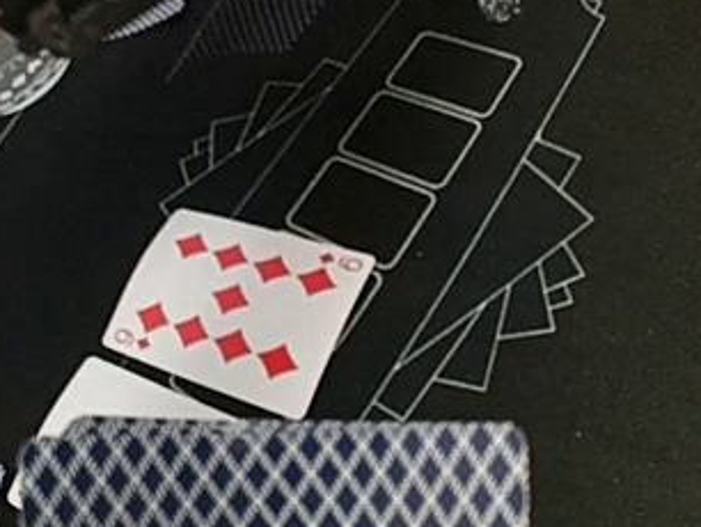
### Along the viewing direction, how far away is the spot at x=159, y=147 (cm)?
The distance from the camera to the spot at x=159, y=147 is 31.2 centimeters.

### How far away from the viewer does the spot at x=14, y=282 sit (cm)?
From where the picture was taken, the spot at x=14, y=282 is about 29.4 centimeters away.

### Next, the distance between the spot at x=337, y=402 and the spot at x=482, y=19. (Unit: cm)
A straight line from the spot at x=337, y=402 to the spot at x=482, y=19 would be 17.0 centimeters long.

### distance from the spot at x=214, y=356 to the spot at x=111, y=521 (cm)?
Between the spot at x=214, y=356 and the spot at x=111, y=521, the distance is 19.0 centimeters.

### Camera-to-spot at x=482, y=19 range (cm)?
The camera depth at the spot at x=482, y=19 is 30.6 centimeters.

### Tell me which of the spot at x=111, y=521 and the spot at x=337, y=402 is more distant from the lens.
For the spot at x=111, y=521 versus the spot at x=337, y=402, the deeper object is the spot at x=337, y=402.

